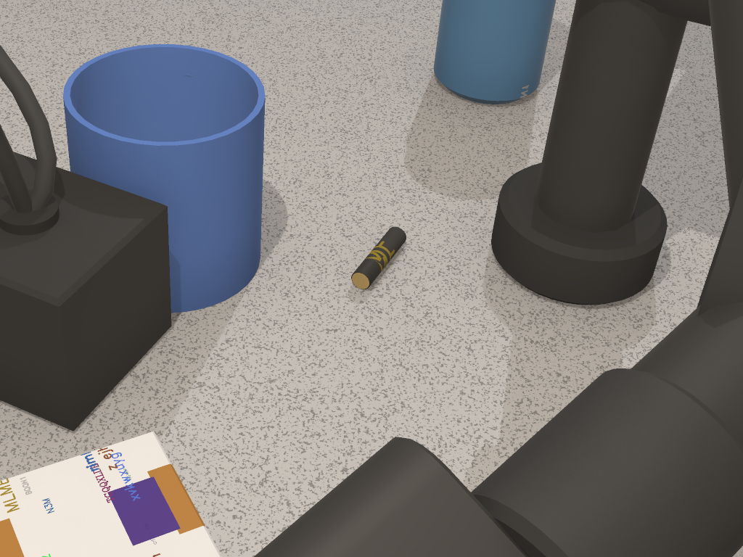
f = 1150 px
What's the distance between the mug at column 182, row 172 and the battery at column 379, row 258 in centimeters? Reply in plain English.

distance from the mug at column 182, row 172 to the battery at column 379, row 258 is roughly 12.1 cm

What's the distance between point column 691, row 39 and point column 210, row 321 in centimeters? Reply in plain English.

distance from point column 691, row 39 to point column 210, row 321 is roughly 44.9 cm

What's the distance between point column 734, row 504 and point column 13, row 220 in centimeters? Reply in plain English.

distance from point column 734, row 504 to point column 13, row 220 is roughly 30.1 cm

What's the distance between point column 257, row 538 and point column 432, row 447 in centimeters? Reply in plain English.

distance from point column 257, row 538 to point column 432, row 447 is roughly 8.8 cm

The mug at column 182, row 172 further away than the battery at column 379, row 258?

No.

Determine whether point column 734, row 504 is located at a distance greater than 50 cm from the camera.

No.

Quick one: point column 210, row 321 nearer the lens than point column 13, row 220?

No.

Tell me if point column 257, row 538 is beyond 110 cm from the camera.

No.

